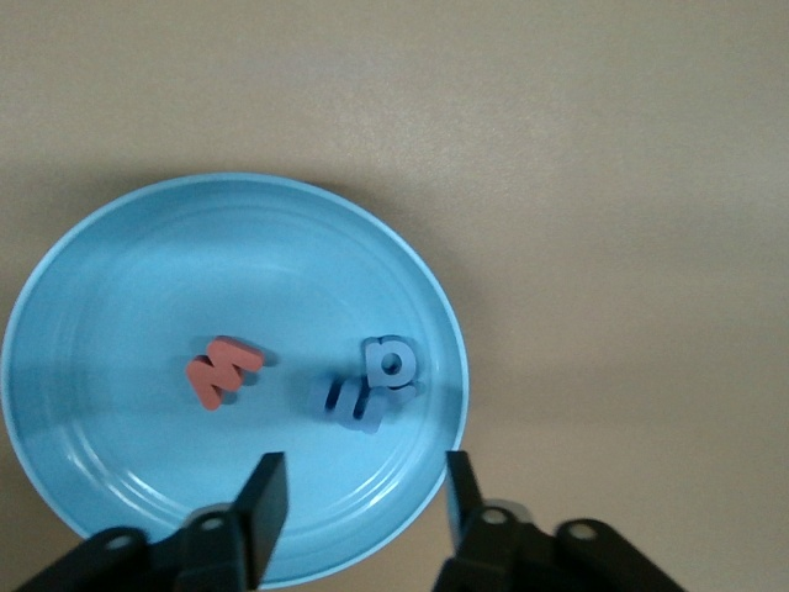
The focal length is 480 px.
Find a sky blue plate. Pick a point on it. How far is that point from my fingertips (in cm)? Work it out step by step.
Where the fingertips would meet: at (365, 471), depth ≈ 16.4 cm
Sky blue plate: at (269, 262), depth ≈ 21.3 cm
Forward = object depth - fingertip depth = 21.3 - 16.4 = 4.9 cm
Right of the fingertips ≈ -4.6 cm
Down from the fingertips ≈ -7.6 cm
Distance = √(forward² + right² + down²) = √(4.9² + (-4.6)² + (-7.6)²) = 10.1 cm
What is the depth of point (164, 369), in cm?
21.9
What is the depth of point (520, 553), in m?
0.106
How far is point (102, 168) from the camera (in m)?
0.201
